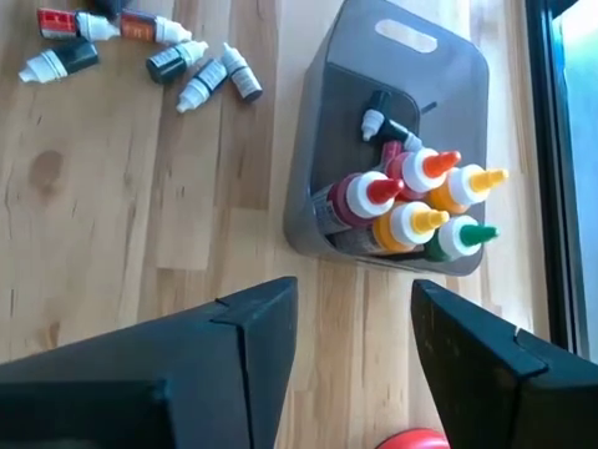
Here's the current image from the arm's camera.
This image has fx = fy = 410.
The estimated depth of the loose food coloring bottles at pixel 138,29 from the camera is 29.4 centimetres.
From the viewpoint of this photo, the spot at pixel 541,291 is 42.2 centimetres away.
The photo places the spot at pixel 3,24 at a depth of 27.6 centimetres.
